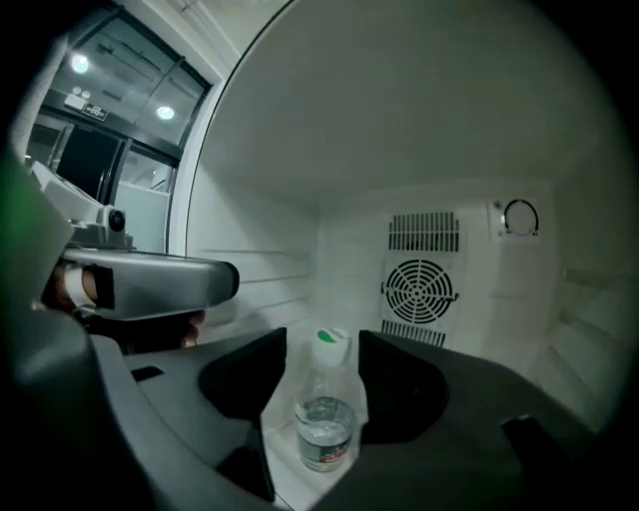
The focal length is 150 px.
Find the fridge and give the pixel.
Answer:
[480,149]

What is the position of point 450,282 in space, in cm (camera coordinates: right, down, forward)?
(14.7, 3.0, 13.9)

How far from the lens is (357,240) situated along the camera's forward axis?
0.229 meters

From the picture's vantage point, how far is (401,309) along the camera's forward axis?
17.5cm

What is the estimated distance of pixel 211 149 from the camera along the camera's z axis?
0.111 m

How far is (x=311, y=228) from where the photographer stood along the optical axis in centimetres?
26.7

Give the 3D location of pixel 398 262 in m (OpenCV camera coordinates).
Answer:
(0.100, 0.008, 0.183)

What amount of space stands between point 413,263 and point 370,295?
0.079 metres

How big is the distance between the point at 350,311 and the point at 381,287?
69 mm

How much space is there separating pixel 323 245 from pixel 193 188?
8.46 inches

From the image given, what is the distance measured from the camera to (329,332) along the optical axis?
0.255 meters

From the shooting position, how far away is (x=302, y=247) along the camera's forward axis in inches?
10.05

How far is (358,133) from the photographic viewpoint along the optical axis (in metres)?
0.099

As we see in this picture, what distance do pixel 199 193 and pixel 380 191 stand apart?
231 millimetres

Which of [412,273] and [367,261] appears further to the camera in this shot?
[367,261]

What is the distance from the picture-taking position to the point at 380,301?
7.99 inches

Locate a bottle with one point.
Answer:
(324, 420)

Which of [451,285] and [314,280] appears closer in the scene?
[451,285]

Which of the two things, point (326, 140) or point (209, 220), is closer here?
point (326, 140)
